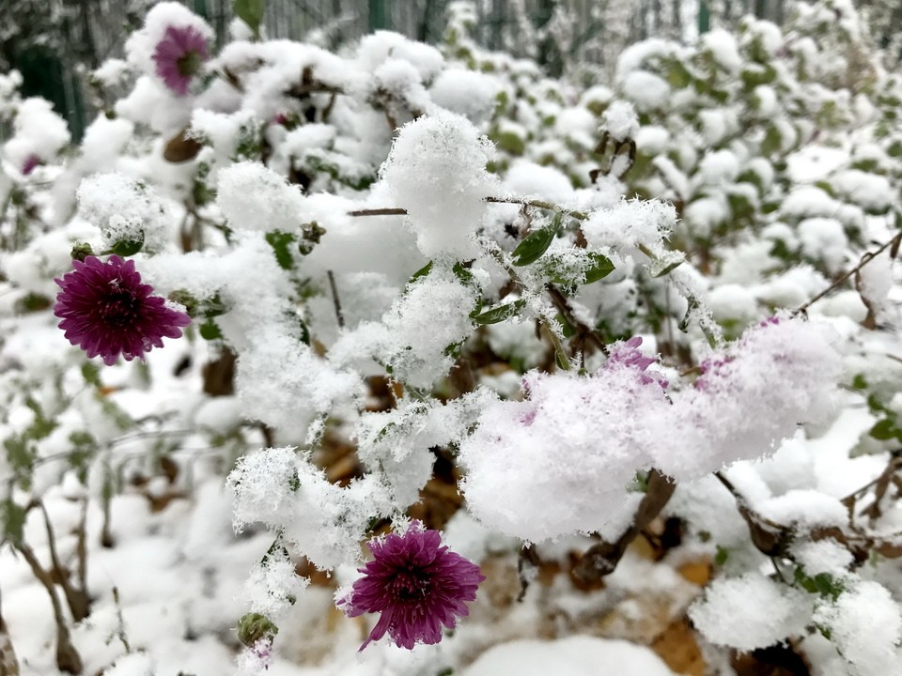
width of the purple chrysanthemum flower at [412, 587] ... 4.5 cm
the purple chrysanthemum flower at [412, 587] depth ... 28.1 cm
